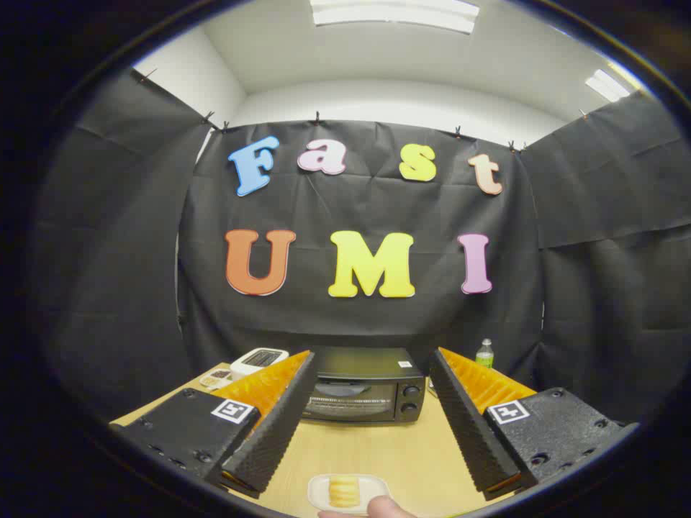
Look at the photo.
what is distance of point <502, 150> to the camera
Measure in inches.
The depth is 38.3 in.
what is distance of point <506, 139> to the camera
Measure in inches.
The depth is 39.5 in.
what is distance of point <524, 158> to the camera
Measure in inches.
The depth is 36.3 in.
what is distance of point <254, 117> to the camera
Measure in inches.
The depth is 41.3 in.
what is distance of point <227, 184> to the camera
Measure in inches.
The depth is 38.0 in.
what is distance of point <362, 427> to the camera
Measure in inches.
The depth is 17.0 in.
